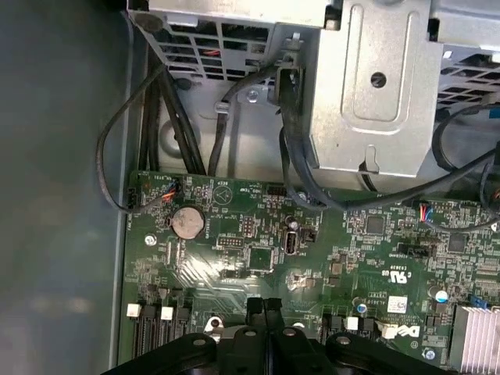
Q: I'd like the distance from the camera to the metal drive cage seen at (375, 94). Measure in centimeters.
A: about 11.7 centimeters
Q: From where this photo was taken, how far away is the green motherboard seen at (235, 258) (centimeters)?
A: about 20.3 centimeters
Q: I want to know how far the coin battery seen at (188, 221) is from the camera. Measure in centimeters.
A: about 19.5 centimeters
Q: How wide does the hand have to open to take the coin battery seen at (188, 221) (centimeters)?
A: about 2.2 centimeters
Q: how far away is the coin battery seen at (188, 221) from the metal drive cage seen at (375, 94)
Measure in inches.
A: about 5.1 inches
